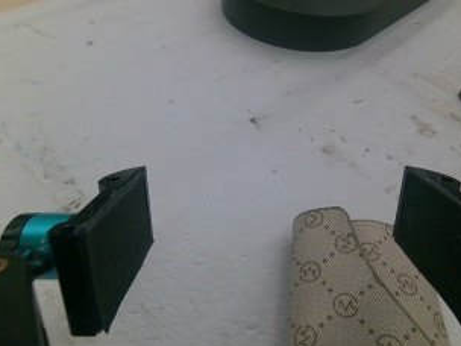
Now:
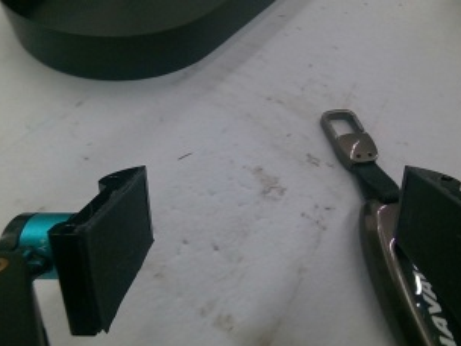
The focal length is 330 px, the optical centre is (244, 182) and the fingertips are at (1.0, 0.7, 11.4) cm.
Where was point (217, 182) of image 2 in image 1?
[384, 120]
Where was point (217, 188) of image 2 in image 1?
[385, 123]
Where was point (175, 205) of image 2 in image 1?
[356, 128]
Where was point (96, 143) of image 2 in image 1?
[293, 85]
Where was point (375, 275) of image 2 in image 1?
out of view
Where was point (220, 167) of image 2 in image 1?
[385, 112]
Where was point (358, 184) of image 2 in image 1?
out of view
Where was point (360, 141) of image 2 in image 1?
out of view
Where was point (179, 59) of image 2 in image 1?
[345, 41]
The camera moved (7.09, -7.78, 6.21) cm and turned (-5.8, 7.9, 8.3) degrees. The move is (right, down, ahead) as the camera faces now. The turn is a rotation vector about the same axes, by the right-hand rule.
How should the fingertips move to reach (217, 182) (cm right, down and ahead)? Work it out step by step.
Match in image 1: (384, 120)
Lens distortion: small
Without the rotation = (384, 120) rotated by (5.8, -7.9, -8.3) degrees = (324, 72)
Parallax in y = 72 - 182 = -110 px
Pixels from centre = 72 - 182 = -110 px
Depth = (focal length * move down - pixels from centre * move ahead) / parallax = (330 * (-7.78) - (-110) * 6.21) / (-110) = (-2567.4 - (-683.1)) / (-110) = -1884.3 / (-110) = 17.1 cm
Right of the camera = (x - centre x) * depth / focal length = (217 - 244) * 17.1 / 330 = -1.4 cm
Down from the camera = (y - centre y) * depth / focal length = (182 - 182) * 17.1 / 330 = 0.0 cm
From the fingertips = (right, down, depth) - fingertips = (-1.4, 0.0, 17.1) - (1.0, 0.7, 11.4) = (-2.4, -0.7, 5.7) cm
Would the fingertips close on that exact spot? no
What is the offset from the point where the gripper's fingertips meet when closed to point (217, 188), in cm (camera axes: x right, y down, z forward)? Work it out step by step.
Match in image 1: (385, 123)
Lens distortion: small
Without the rotation = (385, 123) rotated by (5.8, -7.9, -8.3) degrees = (325, 75)
Parallax in y = 75 - 188 = -113 px
Pixels from centre = 75 - 182 = -107 px
Depth = (focal length * move down - pixels from centre * move ahead) / parallax = (330 * (-7.78) - (-107) * 6.21) / (-113) = (-2567.4 - (-664.47)) / (-113) = -1902.93 / (-113) = 16.8 cm
Right of the camera = (x - centre x) * depth / focal length = (217 - 244) * 16.8 / 330 = -1.4 cm
Down from the camera = (y - centre y) * depth / focal length = (188 - 182) * 16.8 / 330 = 0.3 cm
From the fingertips = (right, down, depth) - fingertips = (-1.4, 0.3, 16.8) - (1.0, 0.7, 11.4) = (-2.4, -0.4, 5.4) cm
Would the fingertips close on that exact spot? no
